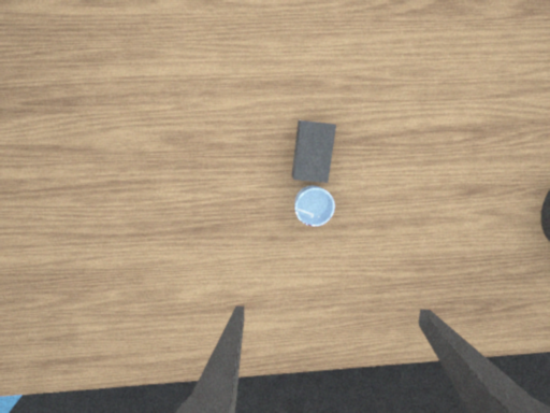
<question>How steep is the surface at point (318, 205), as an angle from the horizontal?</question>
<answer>1 deg</answer>
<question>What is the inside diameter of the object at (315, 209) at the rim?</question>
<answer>3 centimetres</answer>
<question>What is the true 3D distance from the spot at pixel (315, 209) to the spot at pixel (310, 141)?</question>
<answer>6 centimetres</answer>
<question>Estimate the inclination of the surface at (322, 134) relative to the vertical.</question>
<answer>90 deg</answer>
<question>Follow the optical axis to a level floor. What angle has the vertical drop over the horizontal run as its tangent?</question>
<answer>74 deg</answer>
